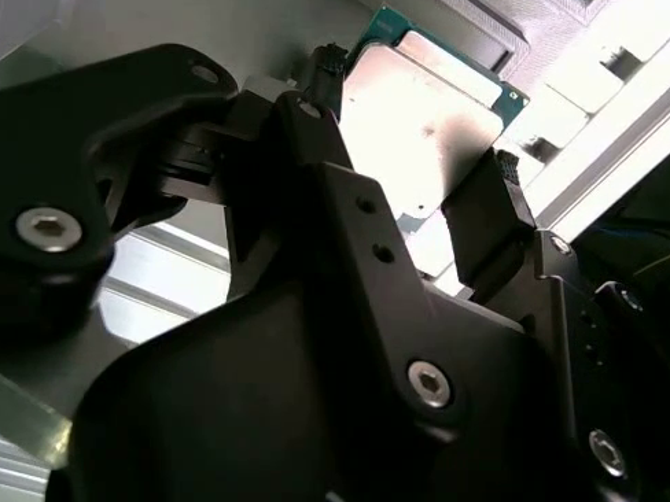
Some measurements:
Is the distance from the camera to the spot at 455,192 greater than the distance to the spot at 161,416? True or false? -> true
Is the camera closer to the spot at 426,498 than to the spot at 315,18? True or false? -> true
Depth-wise, the spot at 80,78 or the spot at 32,176: which comes first? -> the spot at 32,176
Looking at this photo, what's the depth of the spot at 645,196? Roughly is fine. -> 45in
